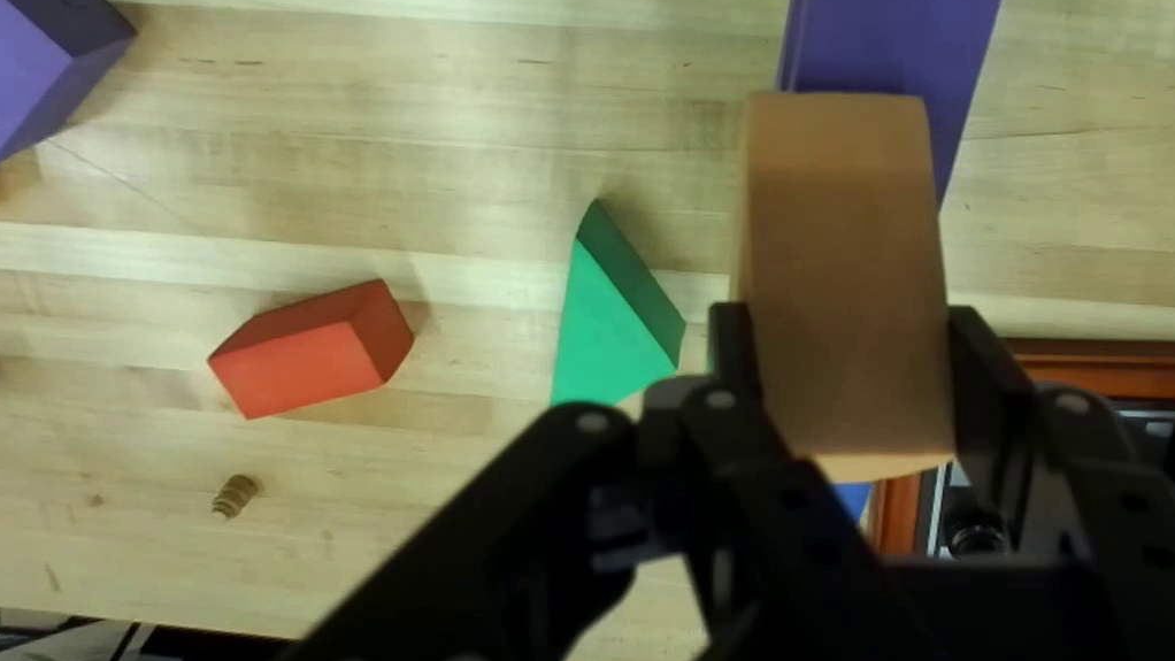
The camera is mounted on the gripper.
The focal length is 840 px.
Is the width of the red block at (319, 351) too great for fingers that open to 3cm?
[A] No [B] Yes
B
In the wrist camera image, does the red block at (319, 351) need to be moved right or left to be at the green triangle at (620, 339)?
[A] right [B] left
A
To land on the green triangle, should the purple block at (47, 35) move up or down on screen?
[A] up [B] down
B
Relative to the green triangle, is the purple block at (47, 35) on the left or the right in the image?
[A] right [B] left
B
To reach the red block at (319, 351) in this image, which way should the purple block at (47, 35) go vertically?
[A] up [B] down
B
